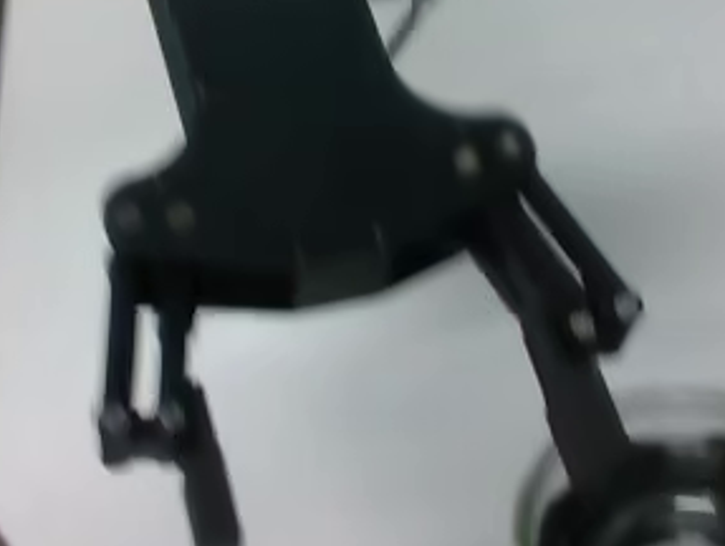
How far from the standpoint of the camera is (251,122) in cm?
30.8

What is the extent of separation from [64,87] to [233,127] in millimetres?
265

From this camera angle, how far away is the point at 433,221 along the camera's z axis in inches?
11.81

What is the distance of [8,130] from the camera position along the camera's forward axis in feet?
1.801

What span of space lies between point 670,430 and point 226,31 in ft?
0.525

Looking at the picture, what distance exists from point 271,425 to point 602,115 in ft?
0.486

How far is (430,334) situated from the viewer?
0.449 metres

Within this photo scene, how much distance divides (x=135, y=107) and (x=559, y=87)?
0.496 ft

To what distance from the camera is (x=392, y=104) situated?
0.311m

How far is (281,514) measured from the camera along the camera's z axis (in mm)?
423

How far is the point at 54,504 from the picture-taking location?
0.442 meters

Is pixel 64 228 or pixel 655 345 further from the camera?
pixel 64 228

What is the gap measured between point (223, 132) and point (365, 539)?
14.7 centimetres

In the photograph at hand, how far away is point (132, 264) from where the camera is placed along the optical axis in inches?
11.75

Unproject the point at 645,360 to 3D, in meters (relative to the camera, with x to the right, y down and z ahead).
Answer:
(0.079, 0.024, 0.428)

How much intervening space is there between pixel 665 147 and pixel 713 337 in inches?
2.90

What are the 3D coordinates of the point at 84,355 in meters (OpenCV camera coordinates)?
(-0.086, 0.025, 0.474)

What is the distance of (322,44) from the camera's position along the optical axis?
12.60 inches

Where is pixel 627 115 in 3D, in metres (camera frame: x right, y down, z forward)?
(0.085, -0.051, 0.488)
